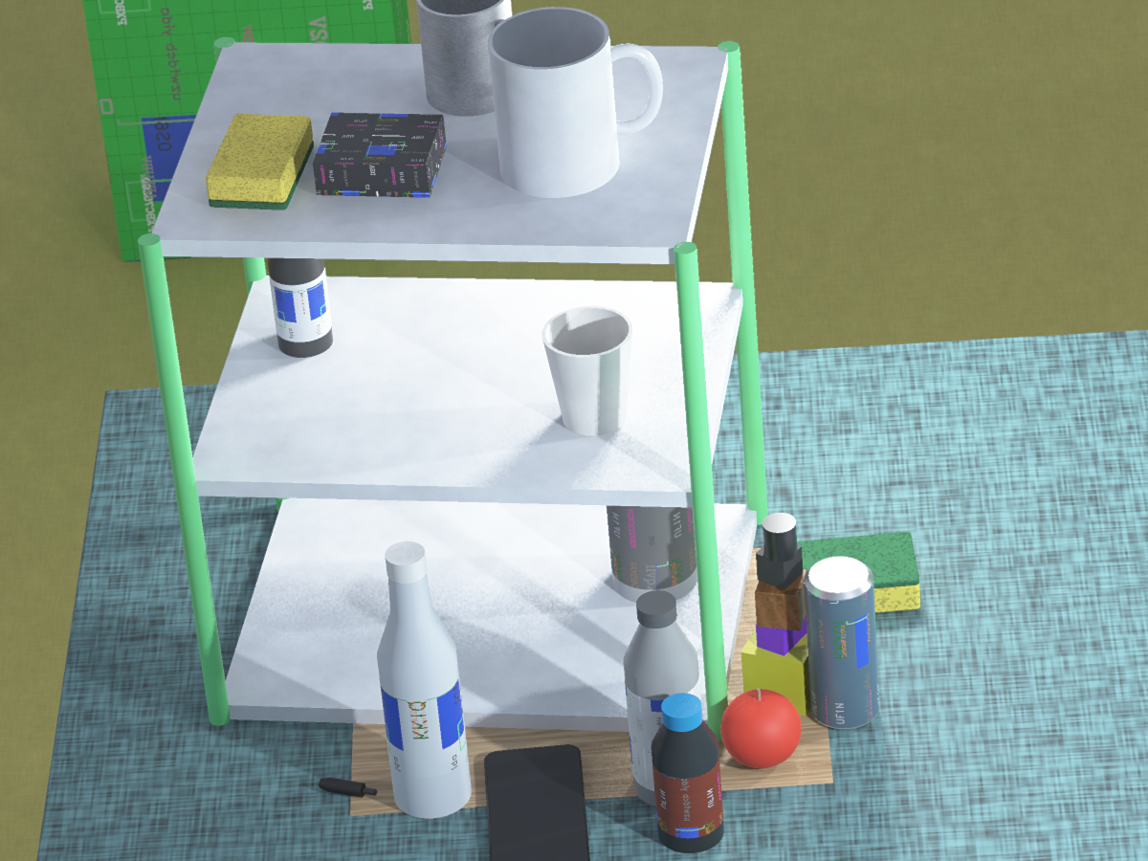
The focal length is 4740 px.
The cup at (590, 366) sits 3.57 meters from the camera.
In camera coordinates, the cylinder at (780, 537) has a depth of 3.62 meters.
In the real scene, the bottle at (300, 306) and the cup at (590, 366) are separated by 0.27 meters, point to point.
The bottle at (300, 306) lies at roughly 3.71 meters from the camera.
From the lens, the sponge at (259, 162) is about 3.51 meters away.
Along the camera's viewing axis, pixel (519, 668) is 3.75 meters out.
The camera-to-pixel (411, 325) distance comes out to 3.76 meters.
